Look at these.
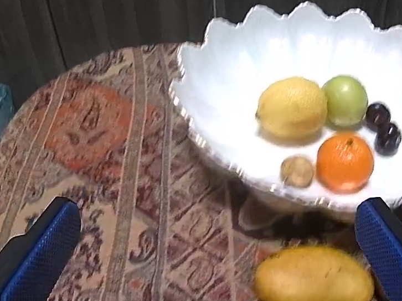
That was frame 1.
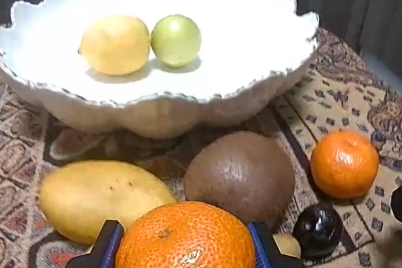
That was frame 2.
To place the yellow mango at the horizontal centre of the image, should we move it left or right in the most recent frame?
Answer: Right.
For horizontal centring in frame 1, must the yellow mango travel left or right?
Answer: Left.
